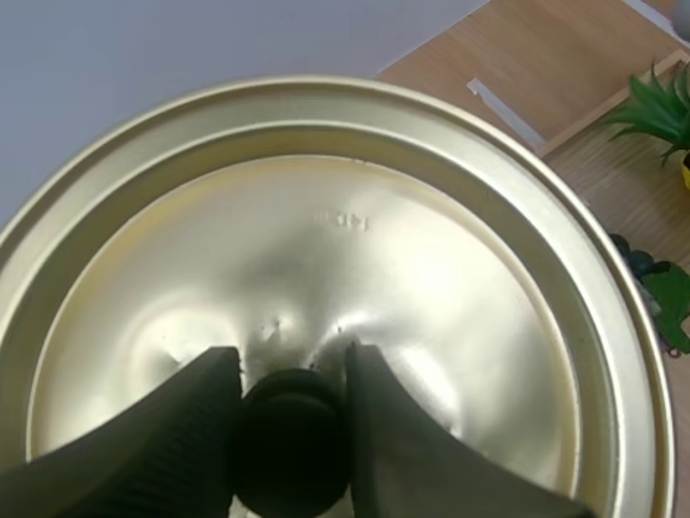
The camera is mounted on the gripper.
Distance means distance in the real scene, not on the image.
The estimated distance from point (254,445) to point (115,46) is 28.6 centimetres.
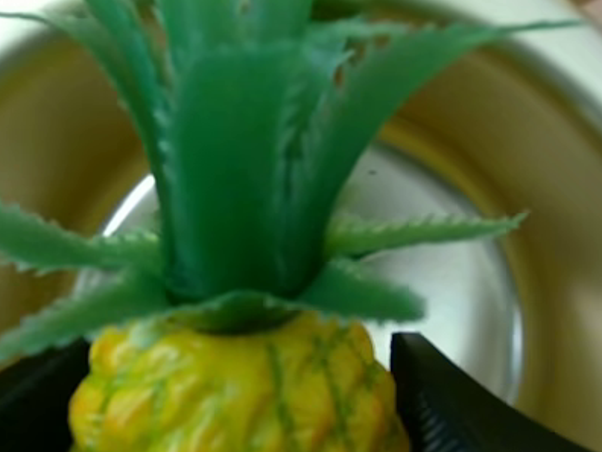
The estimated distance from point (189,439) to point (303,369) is 1.9 centimetres.
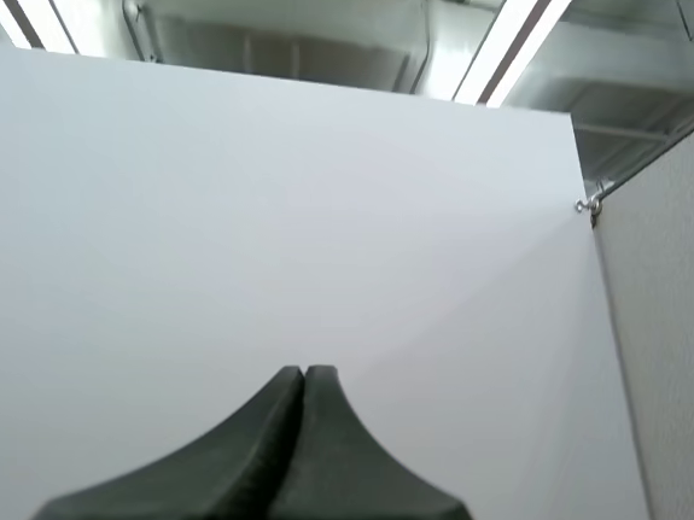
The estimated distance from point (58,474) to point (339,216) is 39.1 centimetres.
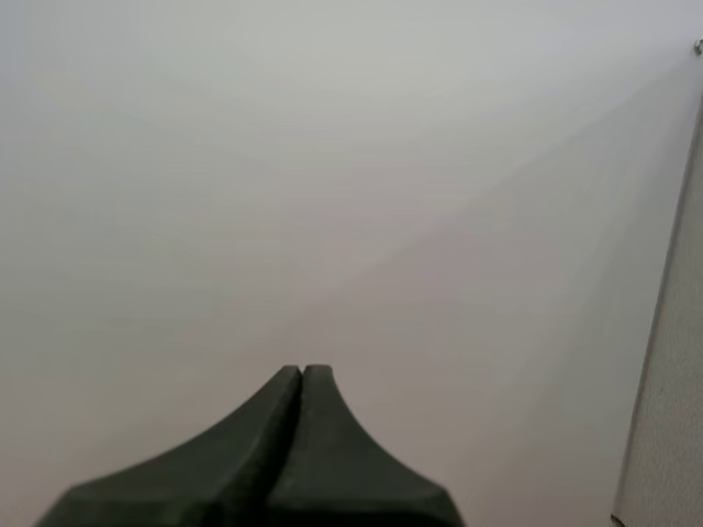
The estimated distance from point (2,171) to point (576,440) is 72.2 centimetres.
